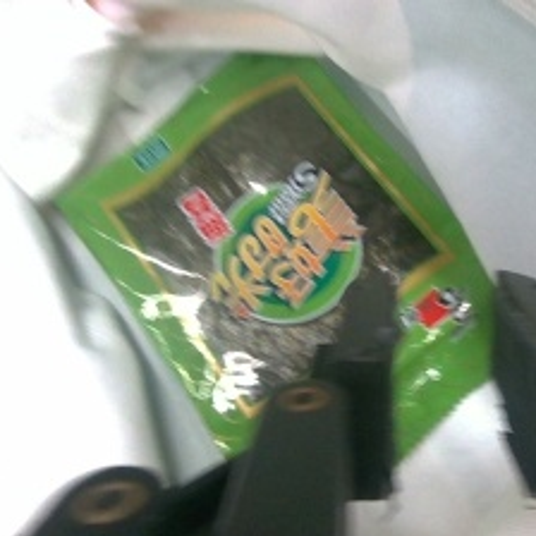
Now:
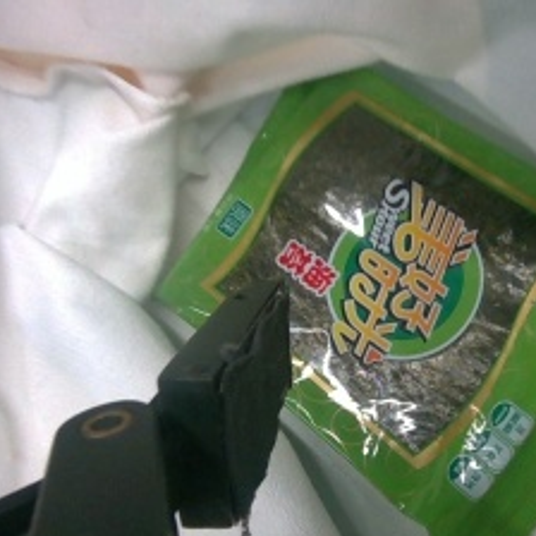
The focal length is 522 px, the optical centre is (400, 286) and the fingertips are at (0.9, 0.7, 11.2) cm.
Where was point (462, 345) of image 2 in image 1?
[322, 322]
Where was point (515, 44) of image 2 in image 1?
[435, 76]
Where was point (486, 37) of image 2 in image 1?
[414, 63]
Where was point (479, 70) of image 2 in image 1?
[404, 90]
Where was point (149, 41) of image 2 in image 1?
out of view
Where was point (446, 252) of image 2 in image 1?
[332, 238]
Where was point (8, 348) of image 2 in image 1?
out of view
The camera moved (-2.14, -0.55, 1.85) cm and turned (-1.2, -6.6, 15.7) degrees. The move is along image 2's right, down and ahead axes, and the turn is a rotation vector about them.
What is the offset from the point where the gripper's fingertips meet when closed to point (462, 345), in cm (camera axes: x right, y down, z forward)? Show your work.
Same point in image 1: (322, 322)
Lens distortion: small
With the camera's turn undone = (322, 322) rotated by (1.2, 6.6, -15.7) degrees = (393, 322)
Shift in x = 393 - 462 = -69 px
Pixels from centre = 393 - 400 = -7 px
Depth = (focal length * move right - pixels from centre * move ahead) / shift = (522 * (-2.14) - (-7) * 1.85) / (-69) = (-1117.08 - (-12.95)) / (-69) = -1104.13 / (-69) = 16.0 cm
Right of the camera = (x - centre x) * depth / focal length = (462 - 400) * 16.0 / 522 = 1.9 cm
Down from the camera = (y - centre y) * depth / focal length = (345 - 286) * 16.0 / 522 = 1.8 cm
From the fingertips = (right, down, depth) - fingertips = (1.9, 1.8, 16.0) - (0.9, 0.7, 11.2) = (1.0, 1.1, 4.8) cm
Would closing now pinch that exact spot? no
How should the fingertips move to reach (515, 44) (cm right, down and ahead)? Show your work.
Same point in image 1: (435, 76)
Lens distortion: small
With the camera's turn undone = (435, 76) rotated by (1.2, 6.6, -15.7) degrees = (435, 52)
Shift in x = 435 - 515 = -80 px
Pixels from centre = 435 - 400 = 35 px
Depth = (focal length * move right - pixels from centre * move ahead) / shift = (522 * (-2.14) - 35 * 1.85) / (-80) = (-1117.08 - 64.75) / (-80) = -1181.83 / (-80) = 14.8 cm
Right of the camera = (x - centre x) * depth / focal length = (515 - 400) * 14.8 / 522 = 3.3 cm
Down from the camera = (y - centre y) * depth / focal length = (44 - 286) * 14.8 / 522 = -6.9 cm
From the fingertips = (right, down, depth) - fingertips = (3.3, -6.9, 14.8) - (0.9, 0.7, 11.2) = (2.4, -7.6, 3.6) cm
Would closing now pinch that exact spot? no
